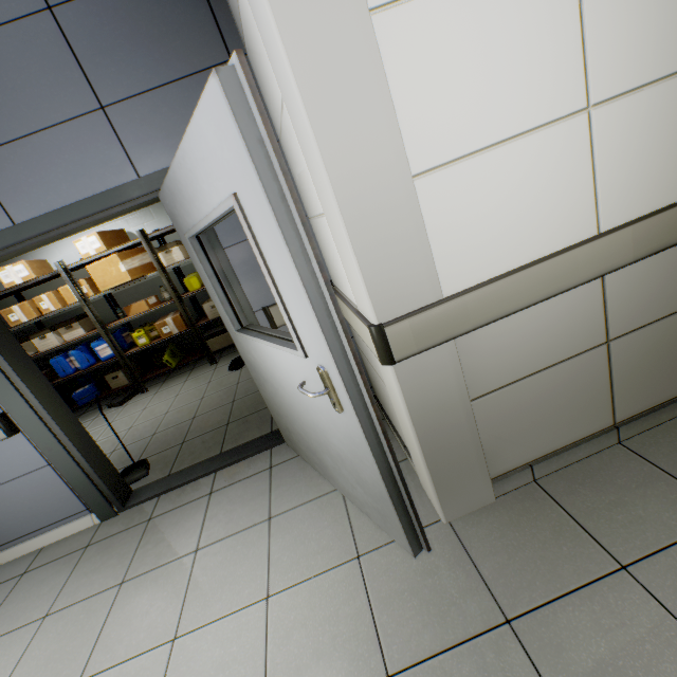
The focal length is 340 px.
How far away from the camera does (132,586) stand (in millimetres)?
2086

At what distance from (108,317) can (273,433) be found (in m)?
4.57

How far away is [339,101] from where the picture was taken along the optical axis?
1.09m

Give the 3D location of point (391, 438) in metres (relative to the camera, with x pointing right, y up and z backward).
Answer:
(0.39, -0.73, -2.46)

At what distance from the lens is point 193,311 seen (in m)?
6.06

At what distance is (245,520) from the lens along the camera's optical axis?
224 centimetres

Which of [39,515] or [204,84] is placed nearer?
[204,84]

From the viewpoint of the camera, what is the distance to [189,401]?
179 inches

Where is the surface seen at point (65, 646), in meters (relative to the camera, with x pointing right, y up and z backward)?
(-1.52, -1.71, -1.88)

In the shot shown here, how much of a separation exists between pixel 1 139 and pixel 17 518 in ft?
9.05

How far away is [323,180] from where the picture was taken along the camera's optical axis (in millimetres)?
1181

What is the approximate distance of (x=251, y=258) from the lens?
94.6 inches

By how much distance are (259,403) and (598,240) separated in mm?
3246

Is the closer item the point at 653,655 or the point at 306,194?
the point at 653,655

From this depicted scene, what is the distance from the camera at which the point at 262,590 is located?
176cm

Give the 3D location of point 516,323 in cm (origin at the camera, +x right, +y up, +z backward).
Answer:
(78, 7, -149)

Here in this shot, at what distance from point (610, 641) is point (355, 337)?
1909 mm

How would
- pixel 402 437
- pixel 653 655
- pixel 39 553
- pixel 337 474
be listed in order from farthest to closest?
pixel 39 553 → pixel 402 437 → pixel 337 474 → pixel 653 655

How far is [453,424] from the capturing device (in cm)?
156

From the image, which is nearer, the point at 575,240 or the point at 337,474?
the point at 575,240

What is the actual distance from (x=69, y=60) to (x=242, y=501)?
114 inches

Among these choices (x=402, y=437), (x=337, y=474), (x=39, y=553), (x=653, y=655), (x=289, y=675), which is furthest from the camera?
(x=39, y=553)

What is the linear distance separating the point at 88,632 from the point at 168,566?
46 centimetres
